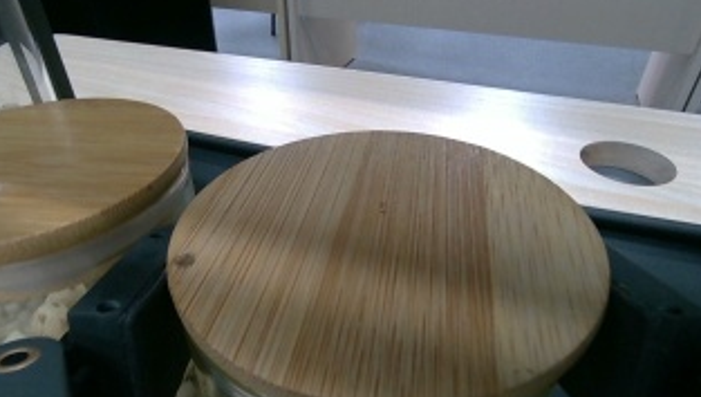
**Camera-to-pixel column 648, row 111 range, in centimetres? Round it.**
Approximately 41 cm

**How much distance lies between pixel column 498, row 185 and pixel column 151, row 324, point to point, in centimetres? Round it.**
Approximately 7 cm

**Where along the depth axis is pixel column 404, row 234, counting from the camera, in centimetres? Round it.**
Approximately 9 cm

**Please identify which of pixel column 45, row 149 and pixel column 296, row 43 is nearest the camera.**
Pixel column 45, row 149

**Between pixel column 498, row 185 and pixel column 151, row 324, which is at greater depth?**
Pixel column 498, row 185

